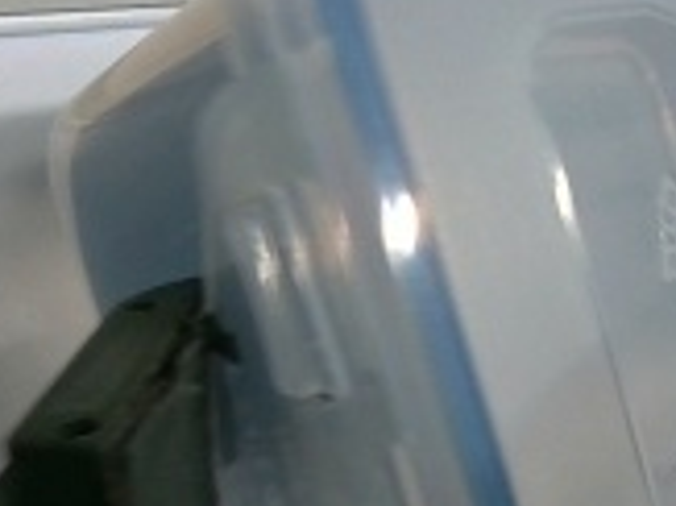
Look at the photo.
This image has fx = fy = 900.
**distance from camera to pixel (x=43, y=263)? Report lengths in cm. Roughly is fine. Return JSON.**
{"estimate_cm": 16}

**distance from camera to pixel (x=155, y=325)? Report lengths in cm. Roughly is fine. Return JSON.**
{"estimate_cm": 9}

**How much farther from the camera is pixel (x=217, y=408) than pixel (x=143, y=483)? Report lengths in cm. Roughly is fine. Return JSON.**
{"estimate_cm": 2}

